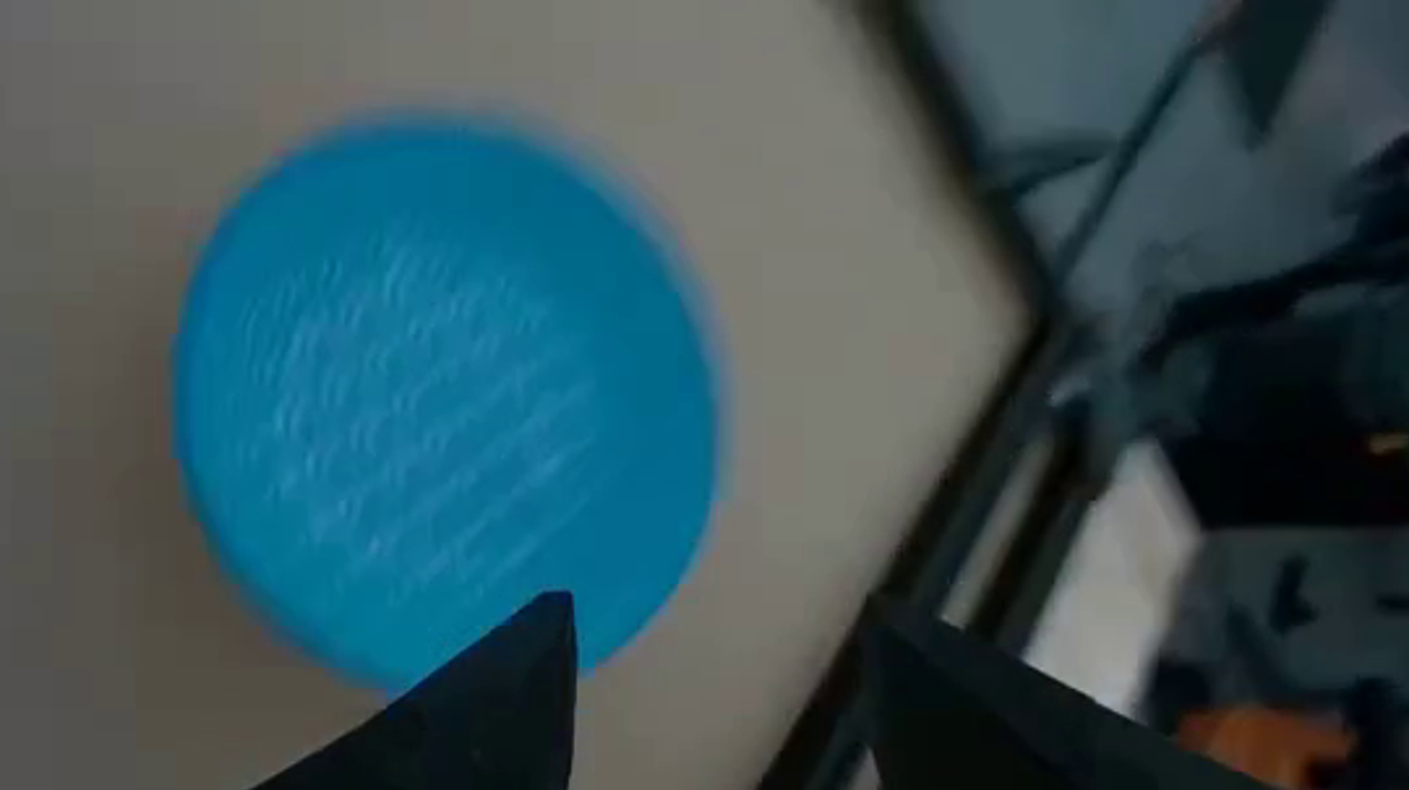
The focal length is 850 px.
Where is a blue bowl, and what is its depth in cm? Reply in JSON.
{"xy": [442, 392], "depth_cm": 17.2}
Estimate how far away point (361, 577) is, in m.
0.158
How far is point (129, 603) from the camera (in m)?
0.181
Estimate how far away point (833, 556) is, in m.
0.307
